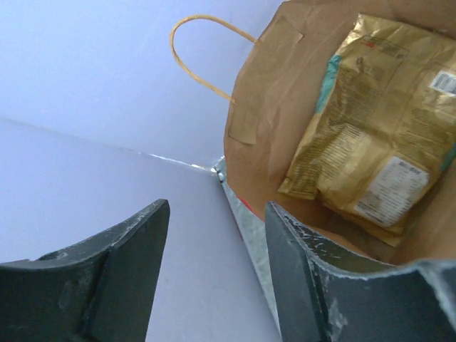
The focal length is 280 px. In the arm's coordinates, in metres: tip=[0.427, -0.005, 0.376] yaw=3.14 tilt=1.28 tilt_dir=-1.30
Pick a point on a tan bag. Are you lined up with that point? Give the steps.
Tan bag: pixel (276, 90)
Going straight down, the gripper lands at: (399, 241)
Gap right in the image ≈ -0.062 m
Gap up in the image ≈ 0.176 m
Image right, in the arm's axes = (cos(yaw), sin(yaw)) = (cos(3.14), sin(3.14)) = (-1.000, 0.002)
Image up, in the arm's axes = (-sin(yaw), cos(yaw)) = (-0.002, -1.000)
Move = gap right * image right + gap up * image up = -0.062 * (-1.000, 0.002) + 0.176 * (-0.002, -1.000) = (0.062, -0.176) m
New position = tip + move = (0.427, -0.005) + (0.062, -0.176) = (0.489, -0.181) m
Distance to move = sqrt(0.062^2 + (-0.176)^2) = 0.187 m
Lined up (within 0.02 m)? 0.187 >= 0.02, so no
